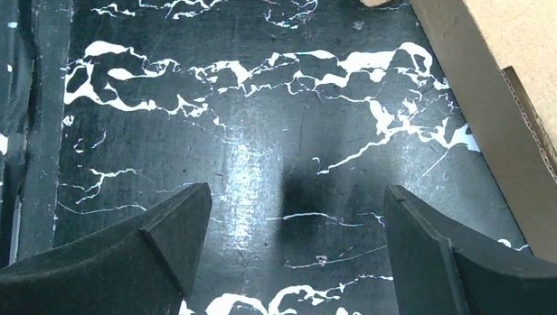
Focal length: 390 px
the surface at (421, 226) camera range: 9.7 cm
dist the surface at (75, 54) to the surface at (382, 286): 22.7 cm
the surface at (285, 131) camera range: 22.4 cm
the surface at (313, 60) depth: 22.0 cm
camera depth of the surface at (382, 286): 21.5 cm
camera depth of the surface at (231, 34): 22.8 cm
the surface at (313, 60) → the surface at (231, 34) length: 5.0 cm
